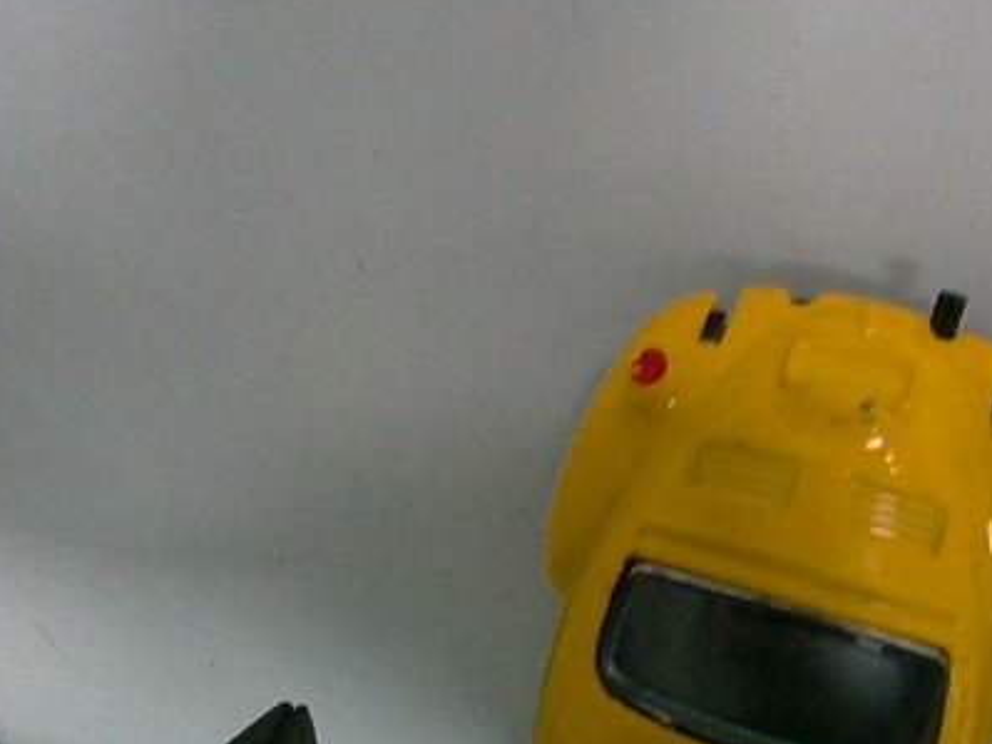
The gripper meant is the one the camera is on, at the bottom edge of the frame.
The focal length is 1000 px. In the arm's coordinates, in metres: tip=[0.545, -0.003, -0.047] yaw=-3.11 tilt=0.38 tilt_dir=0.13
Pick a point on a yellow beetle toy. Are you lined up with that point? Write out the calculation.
Yellow beetle toy: pixel (801, 712)
Spot straight below the gripper: (697, 710)
Gap right in the image ~ 0.013 m
Gap up in the image ~ 0.019 m
Image right, in the arm's axes = (cos(yaw), sin(yaw)) = (cos(-3.11), sin(-3.11)) = (-1.000, -0.032)
Image up, in the arm's axes = (-sin(yaw), cos(yaw)) = (0.032, -1.000)
Move = gap right * image right + gap up * image up = 0.013 * (-1.000, -0.032) + 0.019 * (0.032, -1.000) = (-0.012, -0.019) m
New position = tip + move = (0.545, -0.003) + (-0.012, -0.019) = (0.533, -0.022) m
Length of the move = sqrt((-0.012)**2 + (-0.019)**2) = 0.022 m
Lined up (within 0.02 m)? 0.022 >= 0.02, so no
